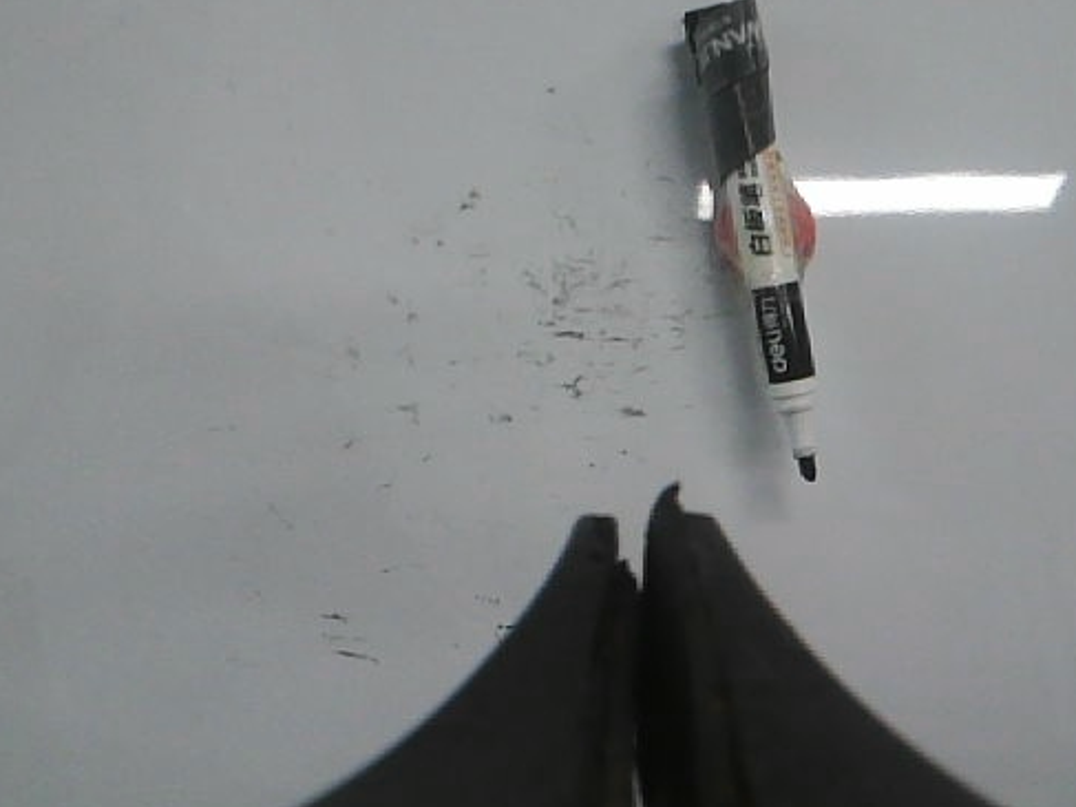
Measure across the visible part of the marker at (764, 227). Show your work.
Actual span ≈ 13.5 cm
Opposite edges: (718, 4), (815, 474)
Span in pixels = √((815 − 718)² + (474 − 4)²) = 480 px
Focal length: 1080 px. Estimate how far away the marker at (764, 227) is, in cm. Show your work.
Distance from the camera = focal length × actual span ÷ span in pixels = 1080 × 13.5 ÷ 480 = 30.4 cm
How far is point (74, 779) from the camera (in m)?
0.339
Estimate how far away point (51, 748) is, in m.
0.338
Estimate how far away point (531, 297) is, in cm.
32.9
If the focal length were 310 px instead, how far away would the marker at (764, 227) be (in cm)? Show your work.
Distance from the camera = focal length × actual span ÷ span in pixels = 310 × 13.5 ÷ 480 = 8.7 cm
